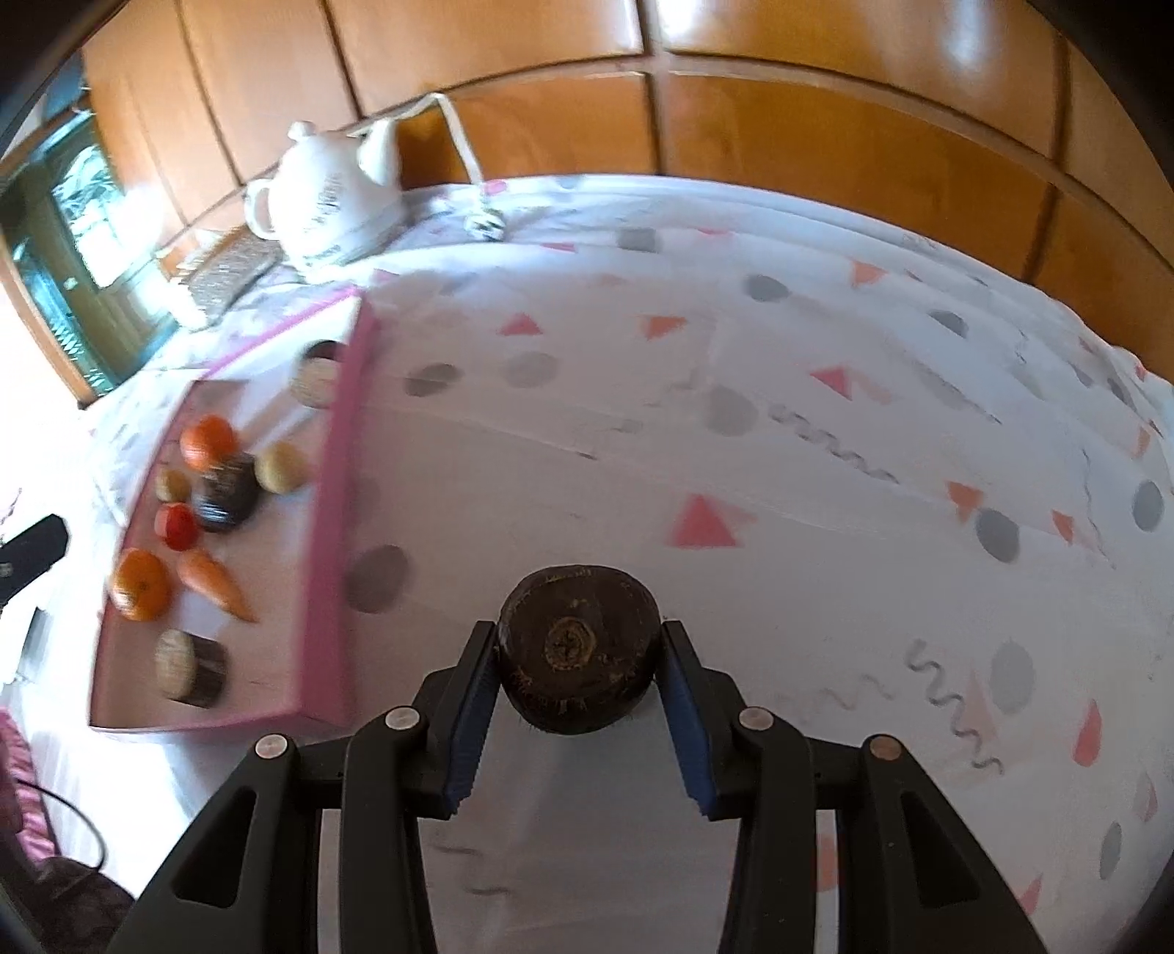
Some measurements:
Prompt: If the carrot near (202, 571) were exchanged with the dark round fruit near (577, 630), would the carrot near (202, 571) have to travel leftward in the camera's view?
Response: No.

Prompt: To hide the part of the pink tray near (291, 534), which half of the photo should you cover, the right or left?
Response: Left.

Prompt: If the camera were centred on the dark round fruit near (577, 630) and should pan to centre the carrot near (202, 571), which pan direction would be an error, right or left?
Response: Right.

